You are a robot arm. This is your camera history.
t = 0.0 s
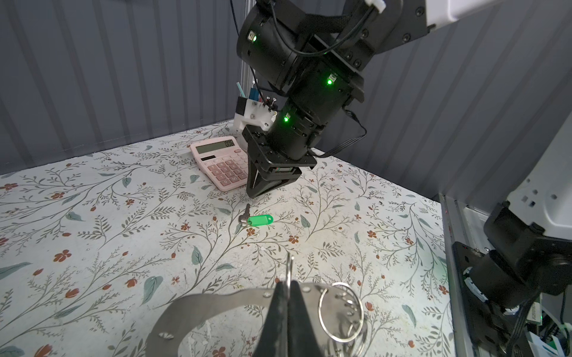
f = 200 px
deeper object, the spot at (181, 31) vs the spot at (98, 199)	the spot at (181, 31)
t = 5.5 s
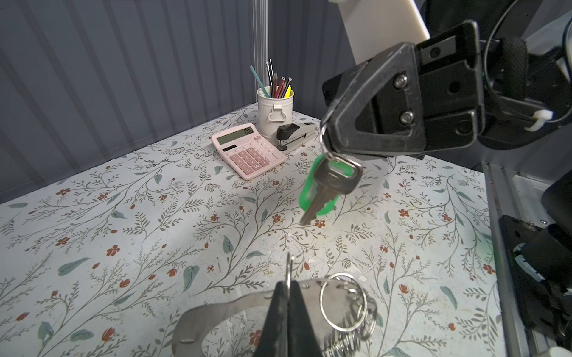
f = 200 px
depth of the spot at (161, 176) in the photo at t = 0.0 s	0.42 metres
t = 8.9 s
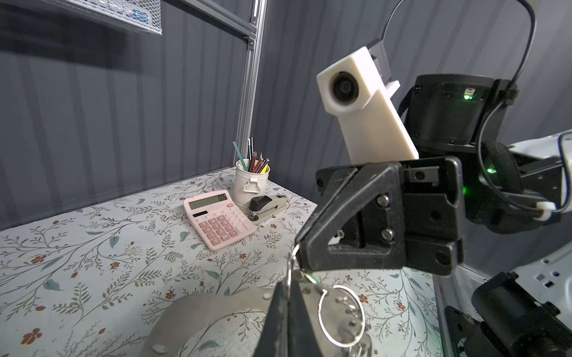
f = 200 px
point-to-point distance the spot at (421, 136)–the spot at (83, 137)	0.60 metres
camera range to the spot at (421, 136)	0.19 metres
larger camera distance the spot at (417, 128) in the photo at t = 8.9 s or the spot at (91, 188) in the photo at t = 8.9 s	the spot at (91, 188) in the photo at t = 8.9 s
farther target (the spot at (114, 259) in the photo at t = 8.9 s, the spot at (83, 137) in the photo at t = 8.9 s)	the spot at (83, 137) in the photo at t = 8.9 s
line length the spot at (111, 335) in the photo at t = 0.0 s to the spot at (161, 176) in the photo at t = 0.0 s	0.28 metres
